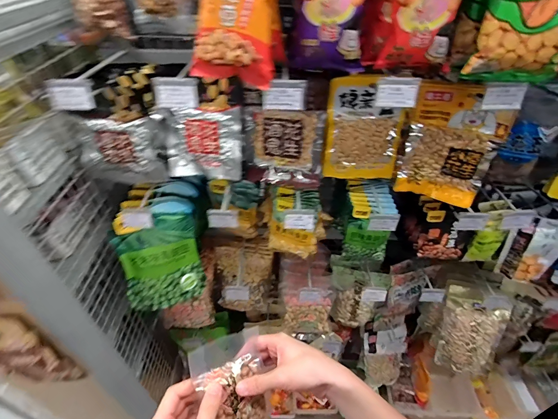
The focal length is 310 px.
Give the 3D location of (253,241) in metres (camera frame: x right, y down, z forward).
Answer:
(-0.081, 0.099, 0.969)

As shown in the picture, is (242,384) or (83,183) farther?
(83,183)

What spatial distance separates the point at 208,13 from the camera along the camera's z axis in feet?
1.345

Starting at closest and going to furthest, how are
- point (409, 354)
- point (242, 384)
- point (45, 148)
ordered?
point (242, 384)
point (45, 148)
point (409, 354)

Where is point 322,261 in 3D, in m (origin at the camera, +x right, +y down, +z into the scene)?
(0.138, 0.164, 0.975)

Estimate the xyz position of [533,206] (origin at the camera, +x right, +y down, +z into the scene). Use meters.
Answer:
(0.616, -0.008, 0.751)

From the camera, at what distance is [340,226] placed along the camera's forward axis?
2.752 feet

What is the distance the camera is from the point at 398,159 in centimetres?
69.3

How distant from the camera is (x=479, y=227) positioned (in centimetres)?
64.0

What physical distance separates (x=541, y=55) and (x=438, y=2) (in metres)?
0.155

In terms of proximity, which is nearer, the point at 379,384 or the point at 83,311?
the point at 83,311

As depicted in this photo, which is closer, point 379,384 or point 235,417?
point 235,417

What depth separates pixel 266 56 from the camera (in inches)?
17.26

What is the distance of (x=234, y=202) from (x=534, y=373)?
4.872 ft

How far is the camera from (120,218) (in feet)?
2.179

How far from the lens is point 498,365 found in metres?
1.262

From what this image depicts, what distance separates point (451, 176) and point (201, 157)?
0.524 m

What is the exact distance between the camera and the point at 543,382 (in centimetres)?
128.8

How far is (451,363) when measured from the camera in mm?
902

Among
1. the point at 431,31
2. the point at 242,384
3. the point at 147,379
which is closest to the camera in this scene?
the point at 242,384

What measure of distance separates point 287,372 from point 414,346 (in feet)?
3.941

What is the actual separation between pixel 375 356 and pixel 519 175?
0.757m

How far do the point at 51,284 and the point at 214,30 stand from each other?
49.2 centimetres
